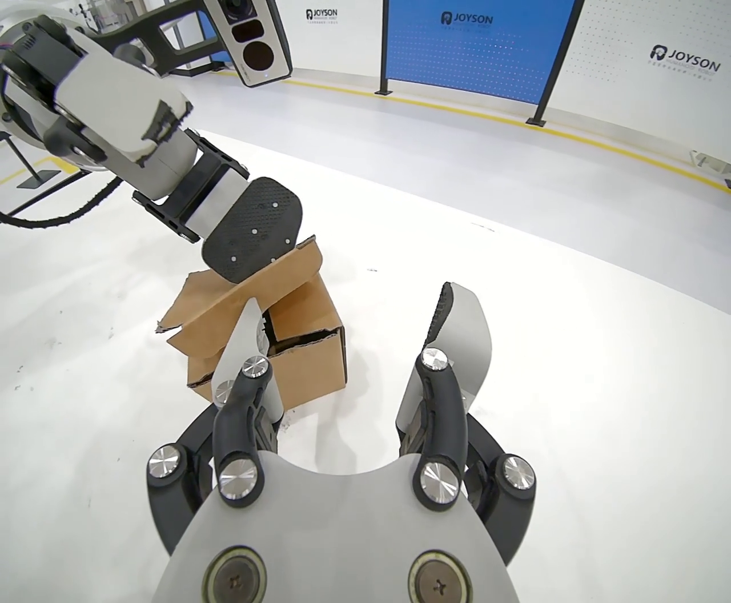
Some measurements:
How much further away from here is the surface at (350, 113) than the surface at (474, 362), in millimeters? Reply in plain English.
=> How much farther the surface at (350, 113) is than the surface at (474, 362) from the camera: 2261 millimetres.
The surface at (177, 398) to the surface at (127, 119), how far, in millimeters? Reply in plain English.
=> The distance separating the surface at (177, 398) and the surface at (127, 119) is roughly 203 millimetres.
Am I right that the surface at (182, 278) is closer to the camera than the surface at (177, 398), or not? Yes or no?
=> No.
